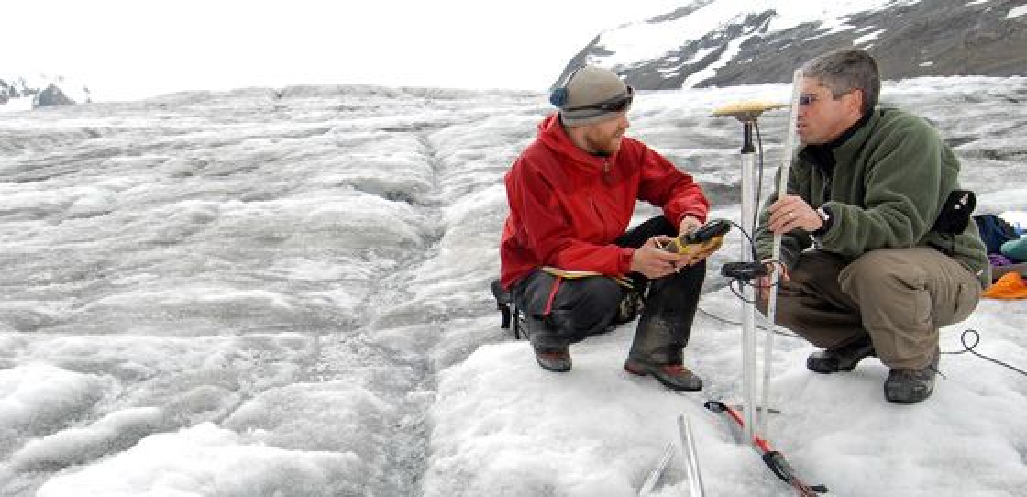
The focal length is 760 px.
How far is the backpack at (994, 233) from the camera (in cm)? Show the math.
Opposite edges: (983, 214), (1000, 253)
Real span ≈ 30.5 cm
Span in pixels = √((1000 − 983)² + (253 − 214)²) = 43 px
Distance = focal length × real span / span in pixels = 760 × 30.5 / 43 = 539.1 cm
